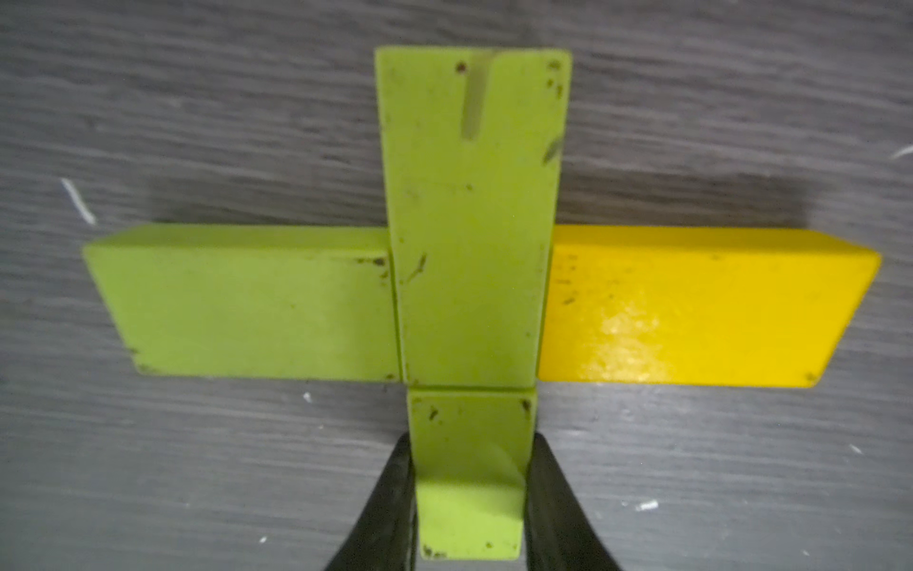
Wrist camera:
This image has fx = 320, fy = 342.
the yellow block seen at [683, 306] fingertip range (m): 0.070
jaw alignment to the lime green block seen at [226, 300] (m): left: 0.048; up: 0.055
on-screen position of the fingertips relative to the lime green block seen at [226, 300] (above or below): below
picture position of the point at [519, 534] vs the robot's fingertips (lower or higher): lower
